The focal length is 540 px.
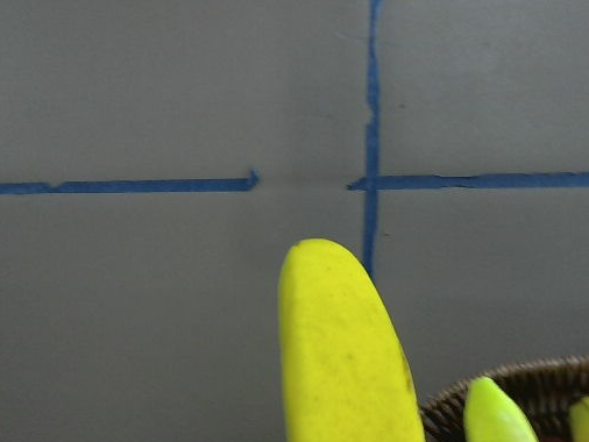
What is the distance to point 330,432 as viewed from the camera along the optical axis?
12.6cm

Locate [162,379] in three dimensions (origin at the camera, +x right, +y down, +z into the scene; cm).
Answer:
(-9.7, 11.7, 39.4)

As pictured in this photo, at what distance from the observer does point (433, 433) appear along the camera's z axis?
1.013 ft

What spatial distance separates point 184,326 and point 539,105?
296mm

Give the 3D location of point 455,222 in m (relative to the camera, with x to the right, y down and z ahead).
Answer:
(0.110, 0.001, 0.365)

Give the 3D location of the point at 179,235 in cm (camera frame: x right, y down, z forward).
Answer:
(-8.8, 1.1, 41.5)

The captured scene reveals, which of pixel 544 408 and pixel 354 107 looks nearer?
pixel 544 408

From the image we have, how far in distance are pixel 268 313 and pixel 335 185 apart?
10.5 centimetres

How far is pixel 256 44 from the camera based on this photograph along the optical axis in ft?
1.426

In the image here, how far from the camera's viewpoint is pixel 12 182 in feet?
1.526

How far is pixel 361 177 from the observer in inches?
15.31

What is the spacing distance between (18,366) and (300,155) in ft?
0.915

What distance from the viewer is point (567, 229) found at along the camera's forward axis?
347mm

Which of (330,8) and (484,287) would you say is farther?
(330,8)

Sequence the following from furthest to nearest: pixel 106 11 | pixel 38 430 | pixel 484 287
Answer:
pixel 106 11 > pixel 38 430 > pixel 484 287

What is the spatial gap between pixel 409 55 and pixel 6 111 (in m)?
0.350

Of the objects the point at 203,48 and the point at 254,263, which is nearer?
the point at 254,263

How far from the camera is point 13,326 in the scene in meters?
0.434

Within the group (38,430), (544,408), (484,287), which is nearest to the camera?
(544,408)

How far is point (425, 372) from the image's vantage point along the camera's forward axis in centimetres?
34.9

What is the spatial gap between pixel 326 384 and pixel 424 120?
0.947 feet

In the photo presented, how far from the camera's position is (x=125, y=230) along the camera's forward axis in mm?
428

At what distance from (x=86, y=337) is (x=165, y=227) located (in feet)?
0.345
